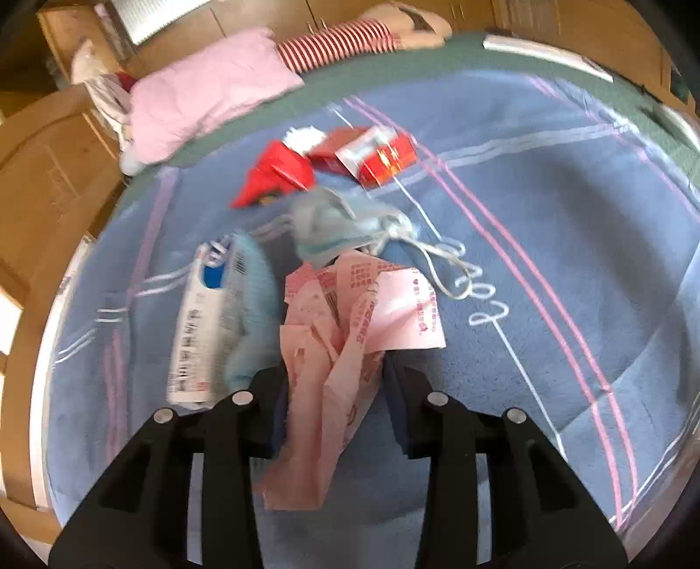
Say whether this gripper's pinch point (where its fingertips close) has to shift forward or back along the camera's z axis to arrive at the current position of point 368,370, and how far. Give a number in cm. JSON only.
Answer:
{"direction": "back", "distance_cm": 2.6}

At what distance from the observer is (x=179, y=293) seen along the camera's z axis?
216 millimetres

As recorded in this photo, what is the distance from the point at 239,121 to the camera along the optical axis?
20.03 inches

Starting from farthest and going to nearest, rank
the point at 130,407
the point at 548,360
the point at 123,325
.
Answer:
1. the point at 123,325
2. the point at 130,407
3. the point at 548,360

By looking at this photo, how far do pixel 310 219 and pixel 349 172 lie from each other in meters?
0.09

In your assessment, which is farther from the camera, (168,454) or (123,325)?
(123,325)

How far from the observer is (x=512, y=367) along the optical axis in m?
0.11

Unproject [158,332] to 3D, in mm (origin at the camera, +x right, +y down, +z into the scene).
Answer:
(-161, 45, 198)

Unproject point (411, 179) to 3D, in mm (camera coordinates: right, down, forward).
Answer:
(61, -87, 212)

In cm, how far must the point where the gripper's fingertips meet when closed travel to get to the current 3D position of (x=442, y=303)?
6.4

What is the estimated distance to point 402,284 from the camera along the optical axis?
116mm

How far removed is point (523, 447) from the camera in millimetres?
50

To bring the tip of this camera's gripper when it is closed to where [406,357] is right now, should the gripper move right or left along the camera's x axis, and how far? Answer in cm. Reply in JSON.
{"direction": "right", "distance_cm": 3.5}

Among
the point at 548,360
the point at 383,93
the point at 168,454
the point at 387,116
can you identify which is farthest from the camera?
the point at 383,93

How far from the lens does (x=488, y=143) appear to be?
0.21 meters

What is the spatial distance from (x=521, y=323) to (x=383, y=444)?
97 millimetres

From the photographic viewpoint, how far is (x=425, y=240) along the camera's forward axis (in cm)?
17.2

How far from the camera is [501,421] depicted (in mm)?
64

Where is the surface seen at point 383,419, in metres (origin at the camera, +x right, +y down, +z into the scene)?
(0.022, 0.068, 0.118)

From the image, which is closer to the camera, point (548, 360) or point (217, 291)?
point (548, 360)

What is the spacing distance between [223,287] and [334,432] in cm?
12.7

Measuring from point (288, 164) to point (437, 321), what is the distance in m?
0.19

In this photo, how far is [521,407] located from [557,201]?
0.533ft

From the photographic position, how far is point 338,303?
0.11 m

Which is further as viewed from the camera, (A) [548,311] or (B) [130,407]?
(B) [130,407]

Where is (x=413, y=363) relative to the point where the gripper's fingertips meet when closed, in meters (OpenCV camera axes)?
(0.039, 0.007, 0.001)

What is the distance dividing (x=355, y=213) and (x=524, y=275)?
0.372 feet
